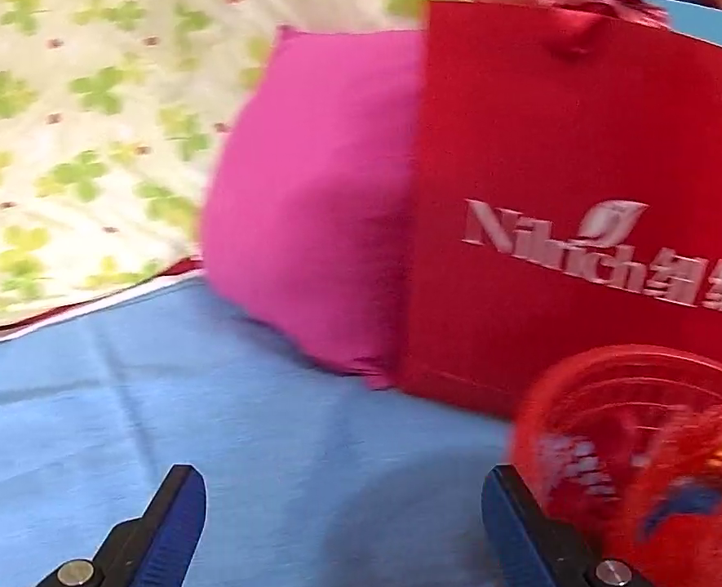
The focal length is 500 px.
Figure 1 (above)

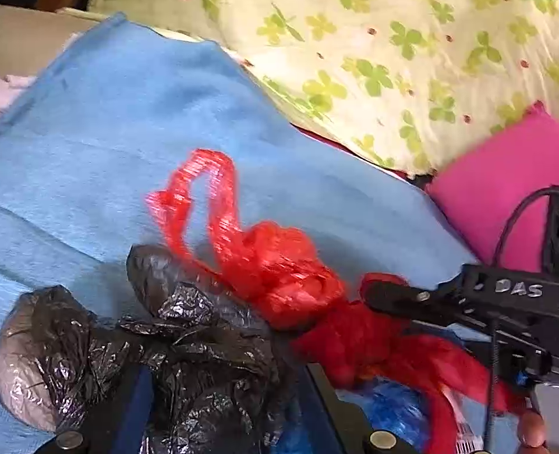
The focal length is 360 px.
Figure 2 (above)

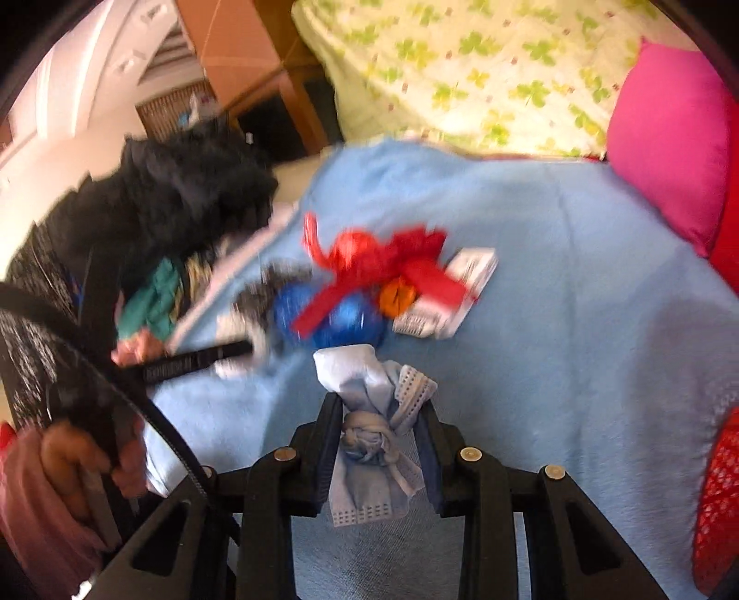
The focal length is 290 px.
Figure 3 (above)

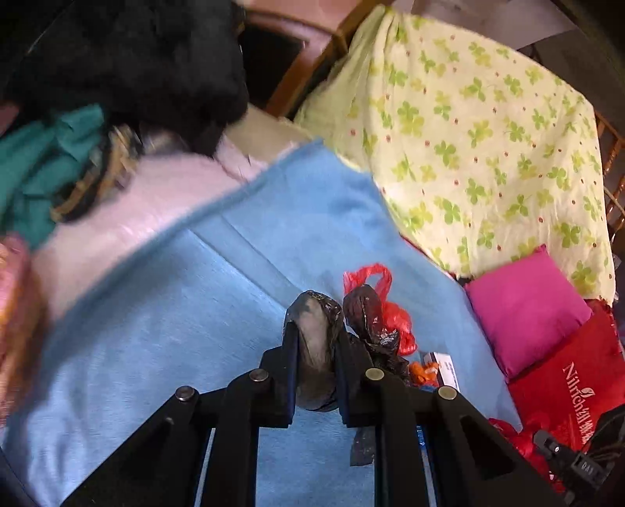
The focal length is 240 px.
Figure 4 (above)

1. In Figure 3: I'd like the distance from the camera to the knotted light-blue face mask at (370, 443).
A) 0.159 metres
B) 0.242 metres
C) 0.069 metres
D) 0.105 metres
D) 0.105 metres
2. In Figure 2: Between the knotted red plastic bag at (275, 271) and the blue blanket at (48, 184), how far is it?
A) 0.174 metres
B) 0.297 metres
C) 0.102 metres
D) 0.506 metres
A) 0.174 metres
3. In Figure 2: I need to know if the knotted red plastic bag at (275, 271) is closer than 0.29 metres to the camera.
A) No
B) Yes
B) Yes
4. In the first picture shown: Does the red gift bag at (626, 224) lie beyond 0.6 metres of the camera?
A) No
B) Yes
A) No
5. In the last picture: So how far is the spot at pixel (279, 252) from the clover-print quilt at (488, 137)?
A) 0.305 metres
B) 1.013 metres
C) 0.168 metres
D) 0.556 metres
B) 1.013 metres
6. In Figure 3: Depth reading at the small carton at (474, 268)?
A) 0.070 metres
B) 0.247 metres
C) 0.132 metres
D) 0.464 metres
B) 0.247 metres
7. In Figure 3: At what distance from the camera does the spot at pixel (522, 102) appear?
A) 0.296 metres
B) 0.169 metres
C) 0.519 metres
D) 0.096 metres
C) 0.519 metres
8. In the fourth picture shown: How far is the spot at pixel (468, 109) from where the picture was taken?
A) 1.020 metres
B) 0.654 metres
B) 0.654 metres
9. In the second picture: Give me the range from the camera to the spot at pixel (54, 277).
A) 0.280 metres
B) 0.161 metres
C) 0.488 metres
B) 0.161 metres
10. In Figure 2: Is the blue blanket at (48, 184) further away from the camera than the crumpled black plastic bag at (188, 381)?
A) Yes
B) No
A) Yes
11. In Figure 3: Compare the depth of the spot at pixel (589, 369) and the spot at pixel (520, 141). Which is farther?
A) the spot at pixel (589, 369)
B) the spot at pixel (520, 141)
B) the spot at pixel (520, 141)
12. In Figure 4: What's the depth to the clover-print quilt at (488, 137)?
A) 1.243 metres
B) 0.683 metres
B) 0.683 metres
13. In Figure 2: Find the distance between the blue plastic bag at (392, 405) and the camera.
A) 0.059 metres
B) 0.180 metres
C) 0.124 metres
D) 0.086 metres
C) 0.124 metres
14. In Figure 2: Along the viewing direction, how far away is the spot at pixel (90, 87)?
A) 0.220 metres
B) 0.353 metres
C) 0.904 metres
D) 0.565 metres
B) 0.353 metres
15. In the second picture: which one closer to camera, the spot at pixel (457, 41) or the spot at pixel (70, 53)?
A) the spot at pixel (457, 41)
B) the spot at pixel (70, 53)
B) the spot at pixel (70, 53)
